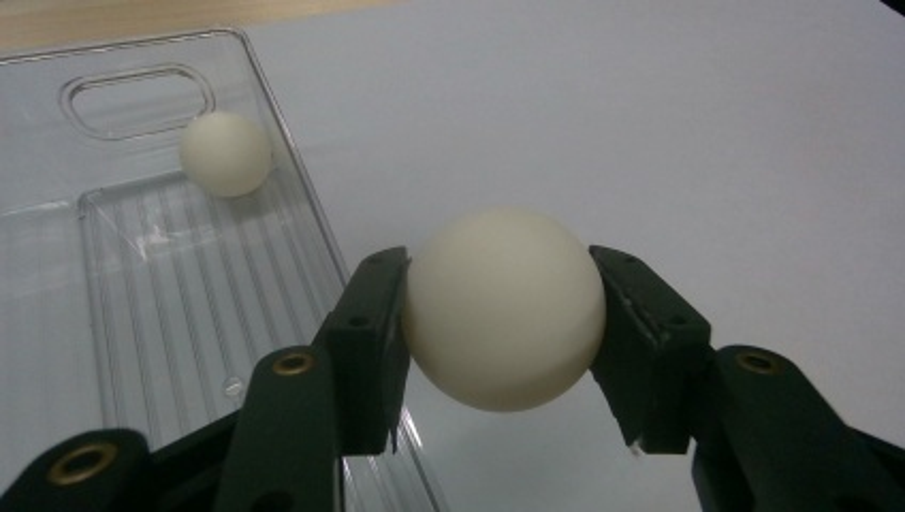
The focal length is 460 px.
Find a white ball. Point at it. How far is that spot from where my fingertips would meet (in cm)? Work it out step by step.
Where the fingertips would meet: pixel (494, 282), depth: about 11.2 cm
White ball: pixel (225, 148), depth: about 20.6 cm
Forward = object depth - fingertip depth = 20.6 - 11.2 = 9.4 cm
Right of the fingertips: about -11.2 cm
Down from the fingertips: about -5.5 cm
Straight-line distance = sqrt(forward^2 + right^2 + down^2) = sqrt(9.4^2 + (-11.2)^2 + (-5.5)^2) = 15.6 cm
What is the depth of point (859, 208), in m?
0.289
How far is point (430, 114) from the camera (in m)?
0.283
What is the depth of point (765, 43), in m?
0.379
